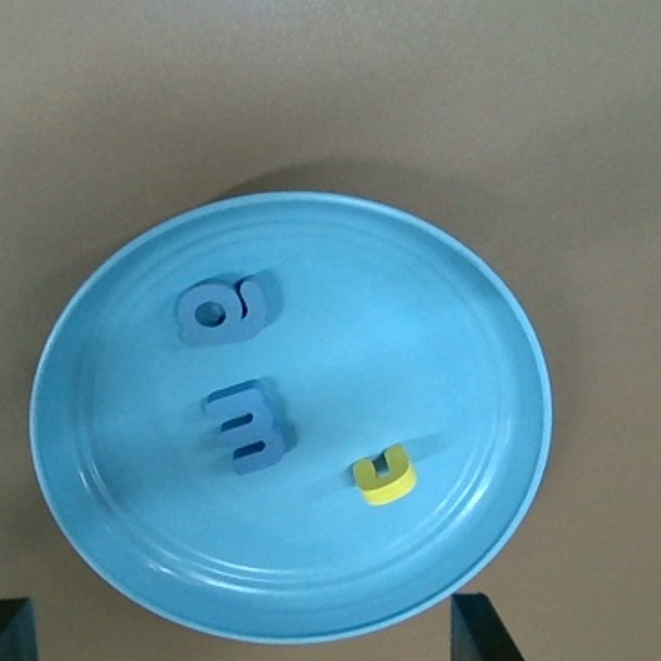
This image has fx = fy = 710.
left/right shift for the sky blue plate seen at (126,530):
Left: 2.3 inches.
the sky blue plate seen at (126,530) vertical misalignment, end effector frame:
Down: 1.3 inches.
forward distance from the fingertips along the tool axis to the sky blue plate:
5.2 inches.
